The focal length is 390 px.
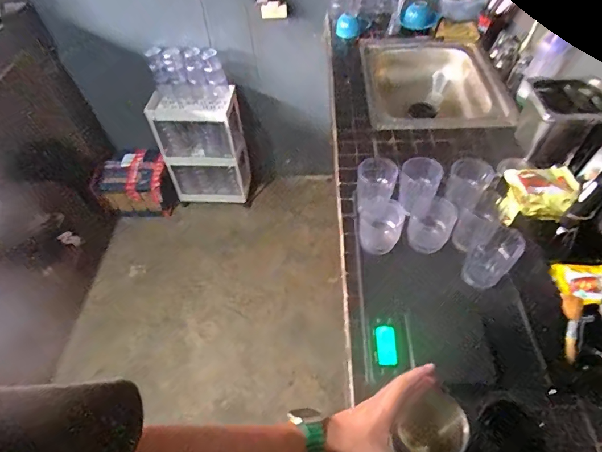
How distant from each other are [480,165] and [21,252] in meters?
1.84

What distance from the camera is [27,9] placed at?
5.302 ft

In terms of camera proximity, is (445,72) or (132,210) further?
(132,210)

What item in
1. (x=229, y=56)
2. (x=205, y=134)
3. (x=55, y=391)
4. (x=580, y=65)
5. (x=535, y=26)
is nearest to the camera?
(x=55, y=391)

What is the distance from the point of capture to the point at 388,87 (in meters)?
1.29

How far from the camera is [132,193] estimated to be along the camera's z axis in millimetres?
2012

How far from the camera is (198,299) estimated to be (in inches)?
69.36

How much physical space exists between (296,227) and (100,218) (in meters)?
1.00

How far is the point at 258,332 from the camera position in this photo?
162.4 cm

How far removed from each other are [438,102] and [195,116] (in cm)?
106.1

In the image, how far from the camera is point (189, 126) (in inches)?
72.65

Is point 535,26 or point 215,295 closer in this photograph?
point 535,26

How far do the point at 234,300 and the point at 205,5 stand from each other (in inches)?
52.11

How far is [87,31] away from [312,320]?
168.9 cm

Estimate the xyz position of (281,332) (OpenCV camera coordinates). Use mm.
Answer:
(-80, 437, 1613)

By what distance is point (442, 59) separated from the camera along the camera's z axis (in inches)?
56.52

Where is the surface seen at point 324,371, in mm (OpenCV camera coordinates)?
(89, 560, 1518)

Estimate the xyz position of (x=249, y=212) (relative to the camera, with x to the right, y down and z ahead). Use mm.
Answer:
(-276, -72, 2113)

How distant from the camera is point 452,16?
146.5 centimetres

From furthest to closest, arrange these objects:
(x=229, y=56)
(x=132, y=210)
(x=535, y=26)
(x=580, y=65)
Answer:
(x=132, y=210) > (x=229, y=56) > (x=535, y=26) > (x=580, y=65)

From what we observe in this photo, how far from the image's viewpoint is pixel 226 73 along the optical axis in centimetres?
169.7

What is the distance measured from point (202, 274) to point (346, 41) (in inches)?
46.84

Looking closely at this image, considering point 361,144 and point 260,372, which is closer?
point 361,144
